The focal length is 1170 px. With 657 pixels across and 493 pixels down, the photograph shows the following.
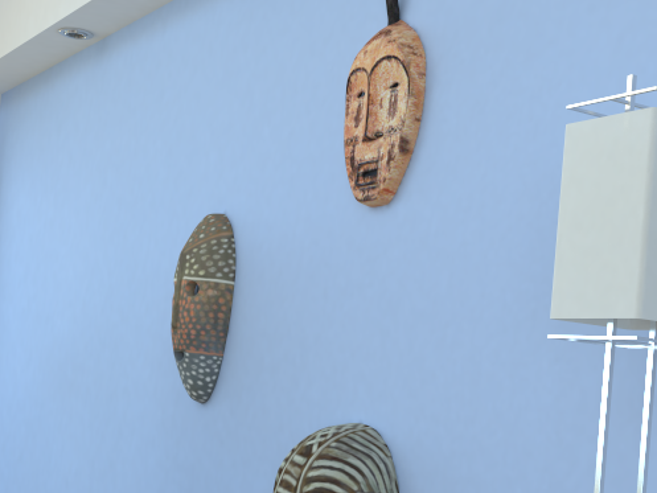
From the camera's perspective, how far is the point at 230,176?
331 centimetres

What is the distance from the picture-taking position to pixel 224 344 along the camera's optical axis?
320cm

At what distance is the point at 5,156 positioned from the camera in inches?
202

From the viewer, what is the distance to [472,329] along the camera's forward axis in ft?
7.70

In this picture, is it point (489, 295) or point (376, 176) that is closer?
point (489, 295)

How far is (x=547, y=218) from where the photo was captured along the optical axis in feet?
7.27

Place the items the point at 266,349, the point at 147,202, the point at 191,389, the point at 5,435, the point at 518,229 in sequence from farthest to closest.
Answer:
1. the point at 5,435
2. the point at 147,202
3. the point at 191,389
4. the point at 266,349
5. the point at 518,229

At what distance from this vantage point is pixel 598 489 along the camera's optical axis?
173 cm

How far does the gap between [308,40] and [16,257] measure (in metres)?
2.26

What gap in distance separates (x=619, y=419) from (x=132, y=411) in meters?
2.02

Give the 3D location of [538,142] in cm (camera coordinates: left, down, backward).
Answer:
(-40, -20, -227)

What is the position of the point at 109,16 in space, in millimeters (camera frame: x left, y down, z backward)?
(746, -778, -4026)

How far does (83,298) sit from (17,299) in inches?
29.3

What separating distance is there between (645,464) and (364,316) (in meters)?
0.99

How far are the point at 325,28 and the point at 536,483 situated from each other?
4.42 ft

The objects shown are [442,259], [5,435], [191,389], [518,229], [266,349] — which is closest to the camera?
[518,229]

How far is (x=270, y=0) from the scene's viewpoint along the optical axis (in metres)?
3.25

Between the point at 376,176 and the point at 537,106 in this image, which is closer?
the point at 537,106

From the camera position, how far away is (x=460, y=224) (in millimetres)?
2426

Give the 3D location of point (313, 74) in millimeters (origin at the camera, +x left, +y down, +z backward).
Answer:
(38, -430, -3000)

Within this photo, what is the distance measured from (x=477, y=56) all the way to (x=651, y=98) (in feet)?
1.63

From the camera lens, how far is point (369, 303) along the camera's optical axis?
2657 millimetres

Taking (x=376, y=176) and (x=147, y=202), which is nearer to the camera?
(x=376, y=176)
